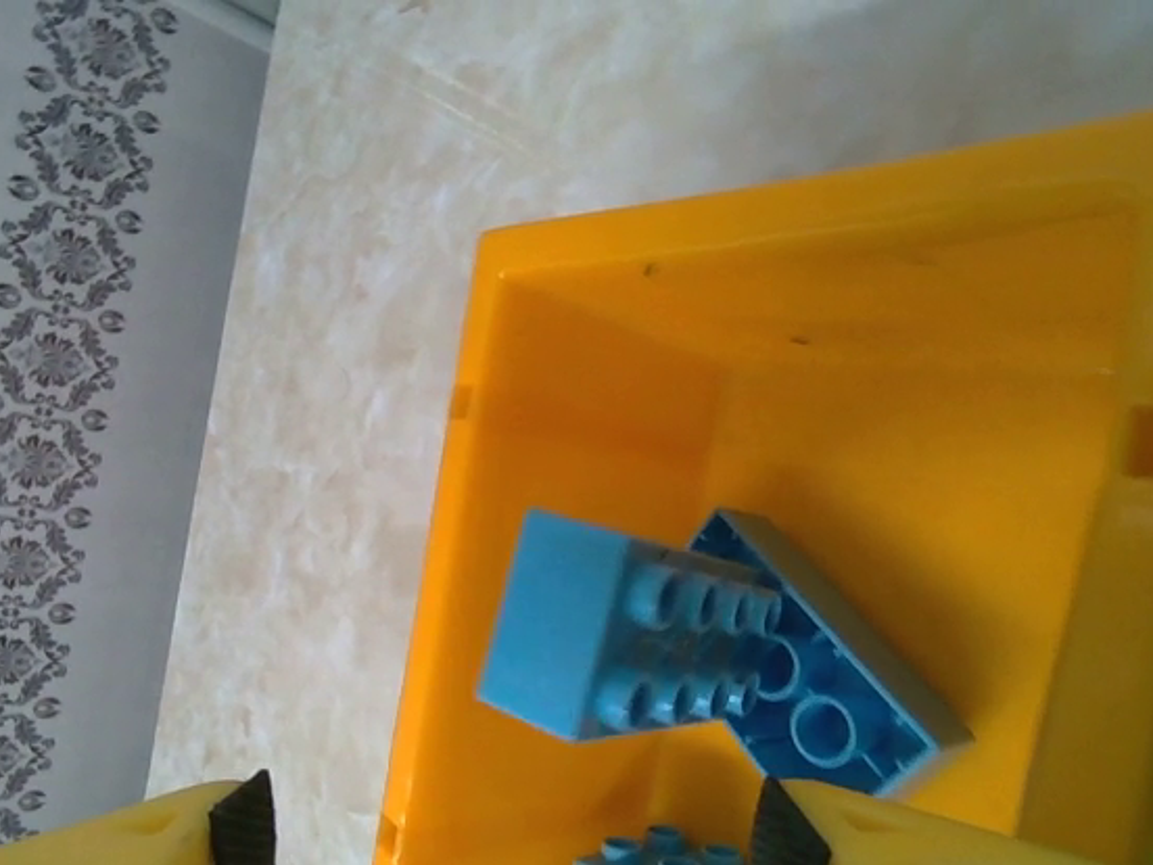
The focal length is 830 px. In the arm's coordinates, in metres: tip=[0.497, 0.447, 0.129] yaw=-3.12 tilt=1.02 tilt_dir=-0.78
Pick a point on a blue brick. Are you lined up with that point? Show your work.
Blue brick: at (619, 627)
Spot straight below the gripper: (876, 765)
Offset right in the image: about -0.015 m
Offset up in the image: about 0.024 m
Image right, in the arm's axes = (cos(yaw), sin(yaw)) = (cos(-3.12), sin(-3.12)) = (-1.000, -0.022)
Image up, in the arm's axes = (-sin(yaw), cos(yaw)) = (0.022, -1.000)
Move = offset right * image right + offset up * image up = -0.015 * (-1.000, -0.022) + 0.024 * (0.022, -1.000) = (0.016, -0.024) m
Goal = tip + move = (0.497, 0.447) + (0.016, -0.024) = (0.513, 0.423) m
Length of the move = sqrt(0.016^2 + (-0.024)^2) = 0.029 m
Lined up (within 0.02 m)? 0.029 >= 0.02, so no
